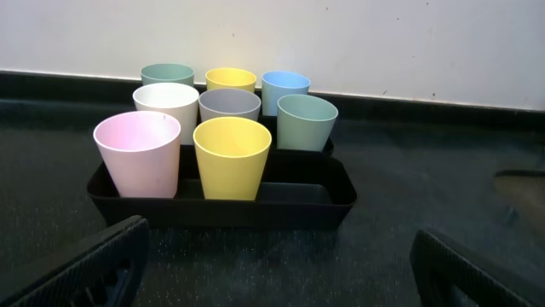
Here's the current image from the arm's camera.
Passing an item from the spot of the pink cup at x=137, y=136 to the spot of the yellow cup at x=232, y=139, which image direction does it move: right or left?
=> right
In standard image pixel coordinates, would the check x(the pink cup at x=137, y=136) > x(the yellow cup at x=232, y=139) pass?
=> no
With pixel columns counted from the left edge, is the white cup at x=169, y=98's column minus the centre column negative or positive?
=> negative
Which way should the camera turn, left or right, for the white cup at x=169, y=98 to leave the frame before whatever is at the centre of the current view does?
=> right
